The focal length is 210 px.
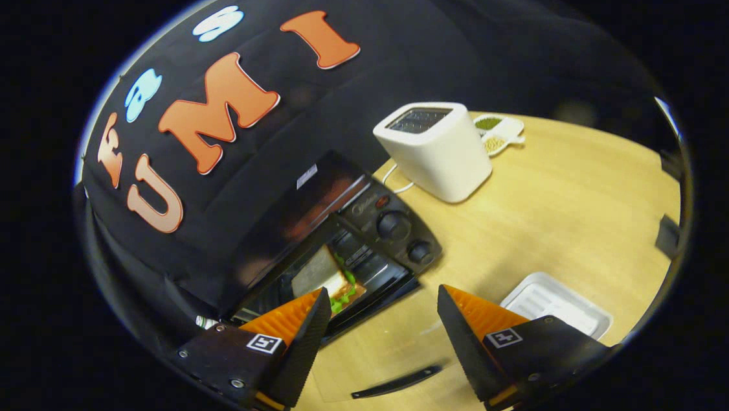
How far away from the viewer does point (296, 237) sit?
0.214 m

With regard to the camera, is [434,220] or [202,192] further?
[202,192]

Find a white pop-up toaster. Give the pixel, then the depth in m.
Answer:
[437,150], 0.277 m

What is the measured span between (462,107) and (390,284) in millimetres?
327

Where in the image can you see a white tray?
(557, 306)

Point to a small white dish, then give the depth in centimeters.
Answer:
(501, 132), 38.0 centimeters

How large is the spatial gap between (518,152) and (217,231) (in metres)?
0.919

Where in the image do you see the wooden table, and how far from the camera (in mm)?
(560, 209), 210 mm

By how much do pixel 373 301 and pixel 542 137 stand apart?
49.2 cm

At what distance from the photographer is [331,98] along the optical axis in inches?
21.60

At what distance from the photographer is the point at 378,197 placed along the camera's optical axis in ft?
0.667

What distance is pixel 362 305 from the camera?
279mm

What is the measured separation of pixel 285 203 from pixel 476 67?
88.8 centimetres

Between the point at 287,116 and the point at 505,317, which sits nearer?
the point at 505,317

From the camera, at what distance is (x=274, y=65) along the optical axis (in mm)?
442

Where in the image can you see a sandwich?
(331, 280)

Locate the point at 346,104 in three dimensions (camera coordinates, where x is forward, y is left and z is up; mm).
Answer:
(570, 60, 346)

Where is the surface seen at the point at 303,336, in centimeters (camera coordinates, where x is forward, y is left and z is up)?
(8.5, 3.2, -7.6)

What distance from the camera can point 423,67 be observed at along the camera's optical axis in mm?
562

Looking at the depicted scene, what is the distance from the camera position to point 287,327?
8.9 centimetres

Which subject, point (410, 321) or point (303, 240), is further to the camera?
point (410, 321)

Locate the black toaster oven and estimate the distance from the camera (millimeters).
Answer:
(347, 222), 204 millimeters

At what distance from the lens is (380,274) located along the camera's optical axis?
29.3 cm
